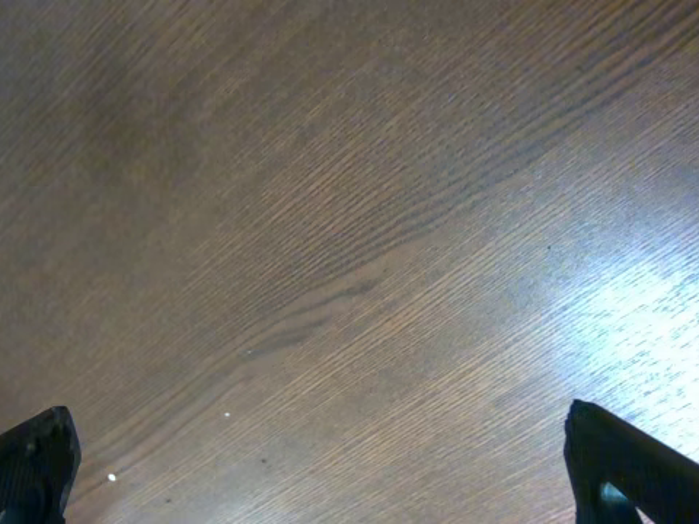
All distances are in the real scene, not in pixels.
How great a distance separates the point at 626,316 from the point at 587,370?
37 millimetres

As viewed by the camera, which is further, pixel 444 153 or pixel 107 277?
pixel 107 277

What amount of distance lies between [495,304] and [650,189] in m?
0.097

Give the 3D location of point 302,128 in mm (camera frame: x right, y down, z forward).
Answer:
(-26, -73, 259)

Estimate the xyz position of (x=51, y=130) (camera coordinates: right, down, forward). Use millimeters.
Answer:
(-177, -79, 264)

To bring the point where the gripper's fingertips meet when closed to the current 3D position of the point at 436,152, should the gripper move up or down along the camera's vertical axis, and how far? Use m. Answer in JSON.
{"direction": "up", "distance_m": 0.094}

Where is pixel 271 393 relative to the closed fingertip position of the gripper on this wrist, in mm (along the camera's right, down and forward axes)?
(-39, 48, 197)

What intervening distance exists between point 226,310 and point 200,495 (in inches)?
5.22

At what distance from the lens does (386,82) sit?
0.253 metres

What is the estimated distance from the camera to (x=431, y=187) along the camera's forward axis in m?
0.263

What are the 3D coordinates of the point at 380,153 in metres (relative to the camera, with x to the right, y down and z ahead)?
(0.017, -0.059, 0.260)

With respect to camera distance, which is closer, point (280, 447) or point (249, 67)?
point (249, 67)

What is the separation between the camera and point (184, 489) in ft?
1.010

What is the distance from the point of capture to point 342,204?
0.266 meters

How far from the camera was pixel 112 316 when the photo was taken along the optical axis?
286mm

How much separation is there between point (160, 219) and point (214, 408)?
0.407 feet

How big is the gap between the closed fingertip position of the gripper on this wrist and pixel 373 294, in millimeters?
184

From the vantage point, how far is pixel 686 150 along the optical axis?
0.255m

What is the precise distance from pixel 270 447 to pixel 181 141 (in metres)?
0.197

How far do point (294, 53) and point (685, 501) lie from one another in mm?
246

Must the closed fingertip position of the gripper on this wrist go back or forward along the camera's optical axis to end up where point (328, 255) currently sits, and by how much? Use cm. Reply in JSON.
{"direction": "forward", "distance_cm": 17.8}

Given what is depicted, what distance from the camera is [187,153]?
26.4 cm

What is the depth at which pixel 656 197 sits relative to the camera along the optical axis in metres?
0.260

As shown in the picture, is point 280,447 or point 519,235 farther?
point 280,447

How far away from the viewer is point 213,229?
27.2 cm
